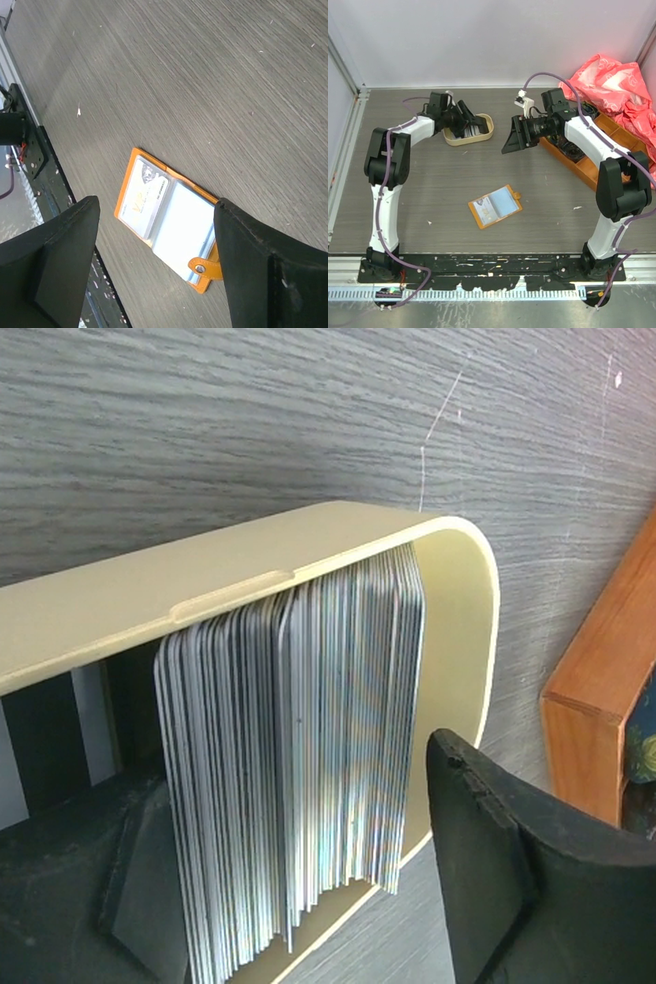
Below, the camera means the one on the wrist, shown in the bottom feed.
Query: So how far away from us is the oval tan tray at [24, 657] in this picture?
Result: 0.077 m
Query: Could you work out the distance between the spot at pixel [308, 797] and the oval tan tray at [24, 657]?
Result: 0.073 m
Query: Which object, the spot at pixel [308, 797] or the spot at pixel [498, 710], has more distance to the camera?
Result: the spot at pixel [498, 710]
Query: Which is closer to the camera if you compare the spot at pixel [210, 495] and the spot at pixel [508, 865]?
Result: the spot at pixel [508, 865]
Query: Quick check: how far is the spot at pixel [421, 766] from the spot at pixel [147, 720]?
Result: 0.102 m
